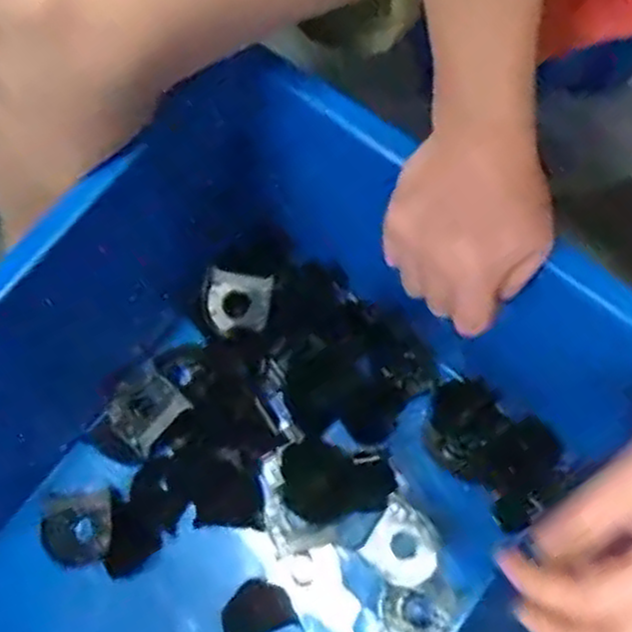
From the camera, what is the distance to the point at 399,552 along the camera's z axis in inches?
25.70

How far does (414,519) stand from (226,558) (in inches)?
6.74

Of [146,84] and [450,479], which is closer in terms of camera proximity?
[146,84]

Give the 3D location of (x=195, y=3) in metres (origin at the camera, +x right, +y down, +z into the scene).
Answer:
(-0.060, -0.155, 0.367)

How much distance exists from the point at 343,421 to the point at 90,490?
23.6 centimetres

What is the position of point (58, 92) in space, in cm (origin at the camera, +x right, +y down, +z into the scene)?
(-12.8, -11.1, 36.7)

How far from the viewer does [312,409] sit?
2.269 ft

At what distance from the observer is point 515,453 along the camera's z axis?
679 mm

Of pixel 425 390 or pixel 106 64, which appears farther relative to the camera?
pixel 425 390

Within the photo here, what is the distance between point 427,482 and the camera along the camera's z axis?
675mm

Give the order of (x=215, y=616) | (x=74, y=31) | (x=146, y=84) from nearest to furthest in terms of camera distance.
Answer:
(x=74, y=31), (x=146, y=84), (x=215, y=616)

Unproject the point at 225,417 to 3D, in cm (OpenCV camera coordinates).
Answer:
(-8.3, 9.3, 67.8)

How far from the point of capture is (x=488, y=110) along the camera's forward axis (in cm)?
39.5

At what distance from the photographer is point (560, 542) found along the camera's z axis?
0.336 meters

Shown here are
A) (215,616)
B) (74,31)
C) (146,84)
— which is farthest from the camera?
(215,616)

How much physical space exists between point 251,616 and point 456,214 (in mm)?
414

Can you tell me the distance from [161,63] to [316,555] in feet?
1.434

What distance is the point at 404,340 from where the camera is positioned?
2.340 feet

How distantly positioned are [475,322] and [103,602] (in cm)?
42.4

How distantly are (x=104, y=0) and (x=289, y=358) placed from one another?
410 mm

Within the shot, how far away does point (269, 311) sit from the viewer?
69.7 centimetres

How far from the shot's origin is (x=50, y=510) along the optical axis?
0.653 metres

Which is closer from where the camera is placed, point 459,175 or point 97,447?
point 459,175
